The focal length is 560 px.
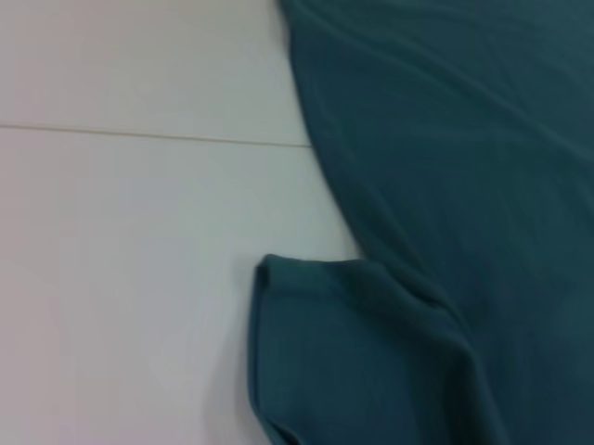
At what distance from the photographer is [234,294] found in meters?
0.252

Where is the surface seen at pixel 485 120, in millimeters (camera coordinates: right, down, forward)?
(132, -73, 389)

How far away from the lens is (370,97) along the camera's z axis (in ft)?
1.229

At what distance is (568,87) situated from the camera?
443mm

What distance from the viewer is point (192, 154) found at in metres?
0.304

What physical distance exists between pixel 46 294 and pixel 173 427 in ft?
0.249

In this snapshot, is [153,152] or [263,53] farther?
[263,53]

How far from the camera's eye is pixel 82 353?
21.8 cm

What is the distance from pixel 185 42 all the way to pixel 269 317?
0.211 m

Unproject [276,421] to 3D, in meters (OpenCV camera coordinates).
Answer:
(-0.006, 0.075, 0.217)

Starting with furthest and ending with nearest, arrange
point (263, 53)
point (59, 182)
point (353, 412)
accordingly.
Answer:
point (263, 53), point (59, 182), point (353, 412)

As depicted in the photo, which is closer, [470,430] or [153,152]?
[470,430]

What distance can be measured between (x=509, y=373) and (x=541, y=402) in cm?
1.7

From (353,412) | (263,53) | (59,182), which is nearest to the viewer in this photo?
(353,412)

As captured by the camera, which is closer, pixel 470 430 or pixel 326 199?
pixel 470 430

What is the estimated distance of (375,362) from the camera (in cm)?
24.3

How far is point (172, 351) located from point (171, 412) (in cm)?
2.5

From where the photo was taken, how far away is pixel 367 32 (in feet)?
1.403

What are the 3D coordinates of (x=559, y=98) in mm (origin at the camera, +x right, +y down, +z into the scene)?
(201, -96, 429)

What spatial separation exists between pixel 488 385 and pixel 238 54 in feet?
0.832

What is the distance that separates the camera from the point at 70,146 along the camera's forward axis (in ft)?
0.939

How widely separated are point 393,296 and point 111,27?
24.9 cm

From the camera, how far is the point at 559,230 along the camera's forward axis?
32.8 cm
